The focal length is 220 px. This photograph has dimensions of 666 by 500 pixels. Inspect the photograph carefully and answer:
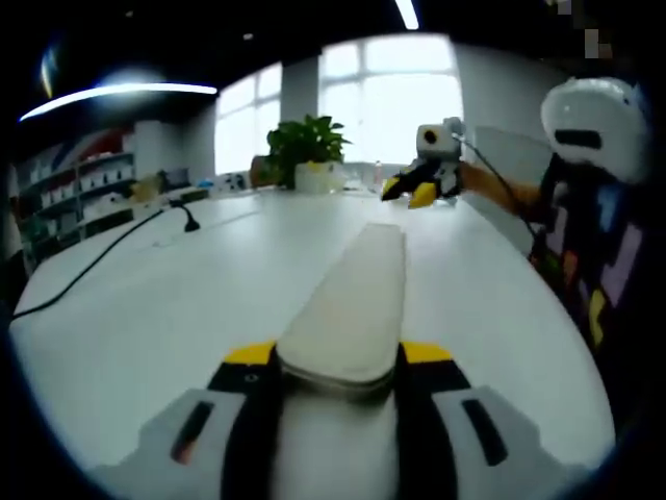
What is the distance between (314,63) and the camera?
7.726 ft

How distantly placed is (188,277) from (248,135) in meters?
3.903

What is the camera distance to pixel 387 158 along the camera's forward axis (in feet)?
8.235

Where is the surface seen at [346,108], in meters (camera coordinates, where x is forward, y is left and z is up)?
(2.475, -0.076, 1.845)

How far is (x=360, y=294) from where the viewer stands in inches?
5.25

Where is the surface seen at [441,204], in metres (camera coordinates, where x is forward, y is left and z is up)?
(0.693, -0.353, 0.151)

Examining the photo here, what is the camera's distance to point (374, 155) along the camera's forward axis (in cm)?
256.2

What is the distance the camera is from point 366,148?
8.418 ft

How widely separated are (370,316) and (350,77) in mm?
3203

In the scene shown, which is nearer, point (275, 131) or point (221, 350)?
point (221, 350)

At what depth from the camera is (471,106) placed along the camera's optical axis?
183.7 cm

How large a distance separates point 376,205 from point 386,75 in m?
2.637

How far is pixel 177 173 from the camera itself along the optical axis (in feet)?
8.403

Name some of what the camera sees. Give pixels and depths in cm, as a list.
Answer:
- potted plant (312, 146): 90.3 cm
- plug (191, 219): 37.4 cm
- white table (157, 302): 14.9 cm

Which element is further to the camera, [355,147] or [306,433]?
[355,147]

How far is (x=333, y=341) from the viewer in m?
0.094

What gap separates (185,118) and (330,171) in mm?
5463

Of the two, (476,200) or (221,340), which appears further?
(476,200)
